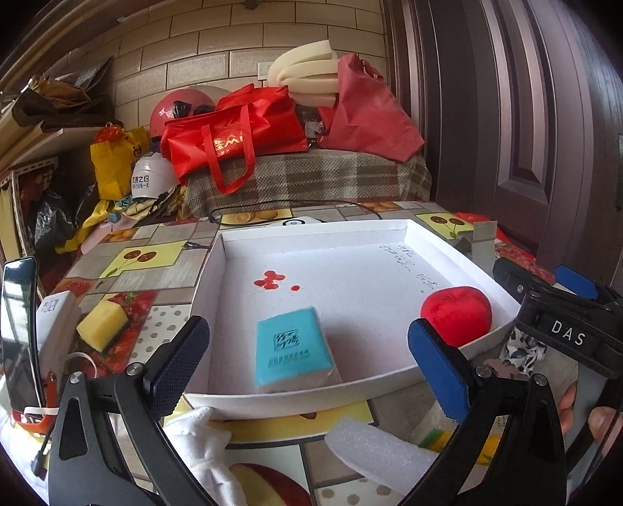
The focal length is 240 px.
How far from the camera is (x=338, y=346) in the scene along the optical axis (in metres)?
0.195

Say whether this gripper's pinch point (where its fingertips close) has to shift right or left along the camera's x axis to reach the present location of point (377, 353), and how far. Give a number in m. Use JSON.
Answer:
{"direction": "right", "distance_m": 0.058}

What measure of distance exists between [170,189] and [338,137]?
54.4 cm

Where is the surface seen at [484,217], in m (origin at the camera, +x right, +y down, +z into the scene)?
(0.587, -0.124, 0.641)

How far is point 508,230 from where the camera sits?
55.2cm

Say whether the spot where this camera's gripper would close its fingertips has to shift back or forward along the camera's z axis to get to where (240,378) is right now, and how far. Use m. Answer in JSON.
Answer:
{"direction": "forward", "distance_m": 0.034}

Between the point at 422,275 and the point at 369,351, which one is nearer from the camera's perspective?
the point at 369,351

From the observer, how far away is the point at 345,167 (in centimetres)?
61.6

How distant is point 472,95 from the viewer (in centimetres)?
53.2

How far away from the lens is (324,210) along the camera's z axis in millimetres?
527

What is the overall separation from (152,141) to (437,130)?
0.922 m

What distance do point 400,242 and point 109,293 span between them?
0.462 meters

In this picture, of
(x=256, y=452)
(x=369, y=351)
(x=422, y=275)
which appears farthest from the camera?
(x=422, y=275)

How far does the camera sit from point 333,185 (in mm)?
638

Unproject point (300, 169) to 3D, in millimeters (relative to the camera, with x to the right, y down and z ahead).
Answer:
(-23, -226, 613)

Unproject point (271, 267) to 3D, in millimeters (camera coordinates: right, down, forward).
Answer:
(-48, 17, 310)

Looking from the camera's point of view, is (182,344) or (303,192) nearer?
(182,344)

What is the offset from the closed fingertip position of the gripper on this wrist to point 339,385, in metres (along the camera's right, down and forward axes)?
(0.018, 0.042, -0.006)

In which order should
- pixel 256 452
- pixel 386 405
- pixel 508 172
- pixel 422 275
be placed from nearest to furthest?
pixel 256 452 < pixel 386 405 < pixel 422 275 < pixel 508 172

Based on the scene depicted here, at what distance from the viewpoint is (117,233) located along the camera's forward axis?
45.1 cm

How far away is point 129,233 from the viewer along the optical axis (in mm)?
445

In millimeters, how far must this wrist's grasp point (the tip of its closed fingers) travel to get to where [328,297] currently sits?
127

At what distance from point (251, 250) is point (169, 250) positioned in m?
0.174

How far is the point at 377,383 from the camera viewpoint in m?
0.134

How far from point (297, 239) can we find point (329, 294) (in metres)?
0.113

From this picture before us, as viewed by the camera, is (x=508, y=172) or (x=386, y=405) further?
(x=508, y=172)

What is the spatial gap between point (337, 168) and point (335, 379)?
22.46 inches
